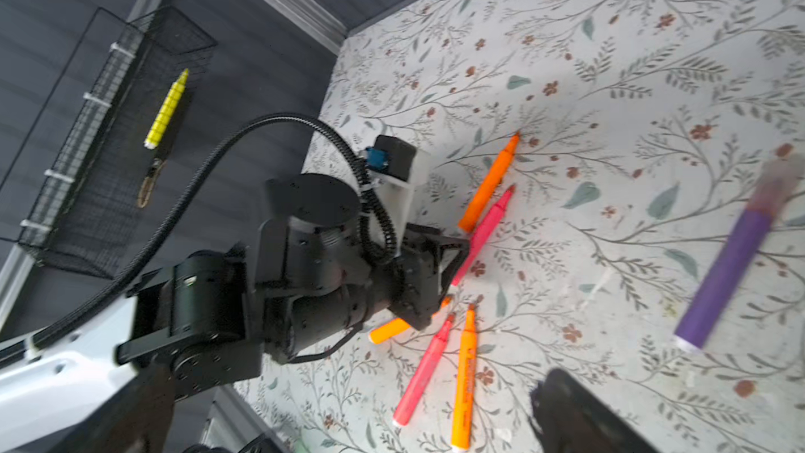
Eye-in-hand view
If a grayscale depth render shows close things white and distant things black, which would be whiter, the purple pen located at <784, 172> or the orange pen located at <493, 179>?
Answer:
The purple pen
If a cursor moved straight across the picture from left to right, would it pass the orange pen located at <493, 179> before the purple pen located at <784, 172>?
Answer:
Yes
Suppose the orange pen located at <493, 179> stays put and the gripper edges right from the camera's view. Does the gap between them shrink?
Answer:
Yes
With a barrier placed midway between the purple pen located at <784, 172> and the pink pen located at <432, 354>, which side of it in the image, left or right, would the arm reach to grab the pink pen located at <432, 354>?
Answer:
Left
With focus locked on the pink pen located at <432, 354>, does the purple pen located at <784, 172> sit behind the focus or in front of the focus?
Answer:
In front of the focus
